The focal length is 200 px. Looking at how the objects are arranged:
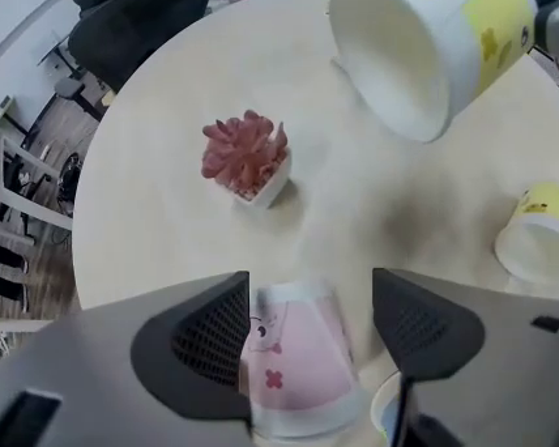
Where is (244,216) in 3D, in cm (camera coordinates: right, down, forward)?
(-3.1, -0.6, 18.1)

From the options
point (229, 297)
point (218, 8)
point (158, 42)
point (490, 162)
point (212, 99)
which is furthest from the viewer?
point (218, 8)

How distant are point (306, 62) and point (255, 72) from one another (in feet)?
0.243

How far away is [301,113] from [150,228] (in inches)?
8.04

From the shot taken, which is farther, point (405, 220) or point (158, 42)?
point (158, 42)

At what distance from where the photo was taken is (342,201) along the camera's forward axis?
166 mm

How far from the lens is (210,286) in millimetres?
82

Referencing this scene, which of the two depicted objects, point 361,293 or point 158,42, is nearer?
point 361,293

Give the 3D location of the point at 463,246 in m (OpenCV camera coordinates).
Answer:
(0.161, 0.030, 0.136)

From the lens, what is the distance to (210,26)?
11.44 inches

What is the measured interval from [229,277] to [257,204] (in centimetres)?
6.9

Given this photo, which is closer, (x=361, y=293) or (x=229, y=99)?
(x=361, y=293)

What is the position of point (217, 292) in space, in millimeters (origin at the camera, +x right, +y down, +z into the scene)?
(-24, 27, 78)

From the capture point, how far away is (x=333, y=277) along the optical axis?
15.6 centimetres

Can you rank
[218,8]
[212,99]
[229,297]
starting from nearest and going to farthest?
[229,297] < [212,99] < [218,8]

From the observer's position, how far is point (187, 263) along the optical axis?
18.2cm

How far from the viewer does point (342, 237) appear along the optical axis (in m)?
0.161

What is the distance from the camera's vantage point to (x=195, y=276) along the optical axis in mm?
178

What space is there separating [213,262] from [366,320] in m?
0.135

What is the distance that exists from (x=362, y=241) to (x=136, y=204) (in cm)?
24.1

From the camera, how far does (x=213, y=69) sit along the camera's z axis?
9.51 inches

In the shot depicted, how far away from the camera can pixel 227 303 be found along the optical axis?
82 millimetres

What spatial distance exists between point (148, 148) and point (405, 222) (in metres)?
0.306
